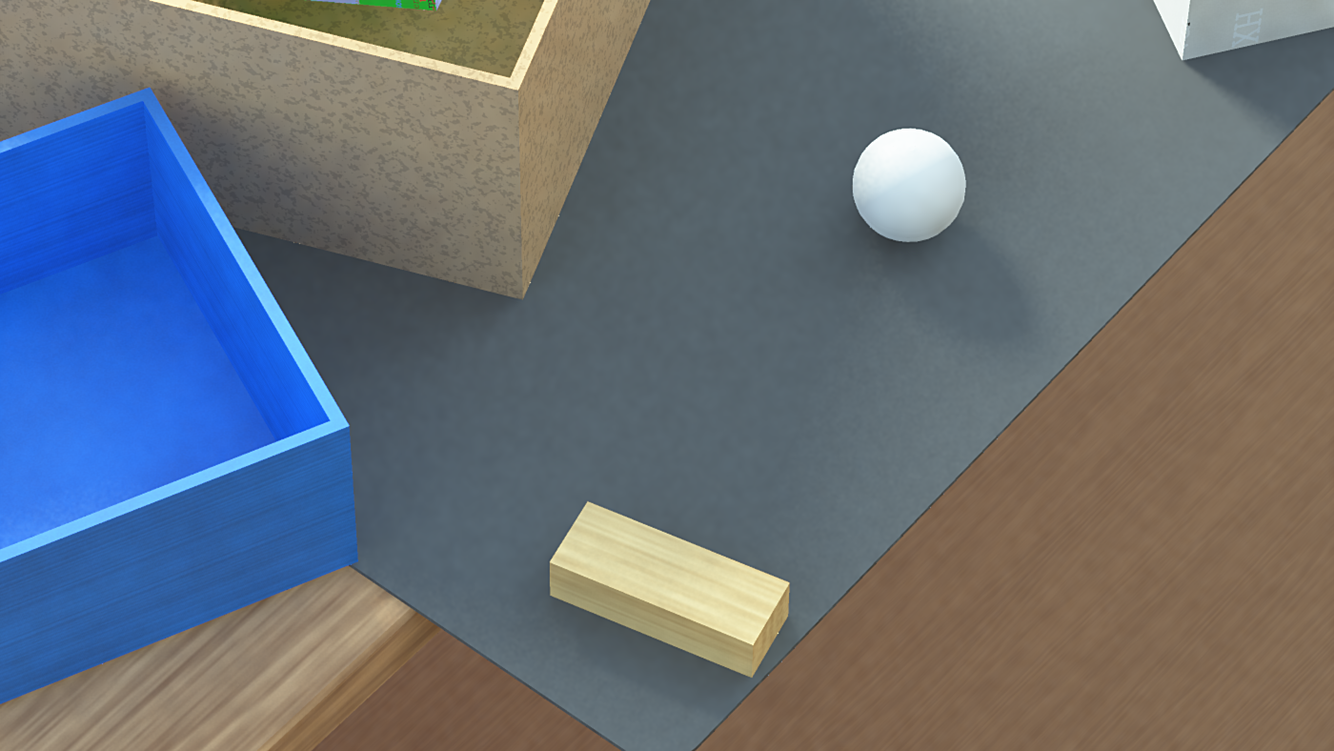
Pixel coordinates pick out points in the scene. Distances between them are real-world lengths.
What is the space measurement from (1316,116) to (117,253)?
41.49 inches

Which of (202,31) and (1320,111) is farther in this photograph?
(1320,111)

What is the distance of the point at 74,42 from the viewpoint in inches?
75.73

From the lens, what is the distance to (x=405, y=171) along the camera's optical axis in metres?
1.922

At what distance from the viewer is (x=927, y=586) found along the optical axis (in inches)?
104.60

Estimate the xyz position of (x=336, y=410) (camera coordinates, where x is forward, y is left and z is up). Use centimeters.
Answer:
(182.5, 11.6, -1.2)

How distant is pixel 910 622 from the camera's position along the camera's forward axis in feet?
8.671

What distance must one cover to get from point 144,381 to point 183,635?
4.45 inches

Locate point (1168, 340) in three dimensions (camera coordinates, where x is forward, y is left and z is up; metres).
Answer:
(2.757, -0.266, 0.018)

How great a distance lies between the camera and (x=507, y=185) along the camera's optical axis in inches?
75.19

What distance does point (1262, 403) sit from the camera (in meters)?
2.731

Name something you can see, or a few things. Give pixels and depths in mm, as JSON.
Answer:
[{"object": "ball", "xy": [909, 185], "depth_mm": 1947}]

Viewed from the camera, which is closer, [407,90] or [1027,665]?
[407,90]

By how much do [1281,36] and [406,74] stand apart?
0.374 meters

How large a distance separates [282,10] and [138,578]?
30.7 cm

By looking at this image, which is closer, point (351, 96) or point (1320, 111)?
point (351, 96)

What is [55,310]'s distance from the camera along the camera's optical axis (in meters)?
1.952

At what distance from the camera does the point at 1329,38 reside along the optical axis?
204.5 cm
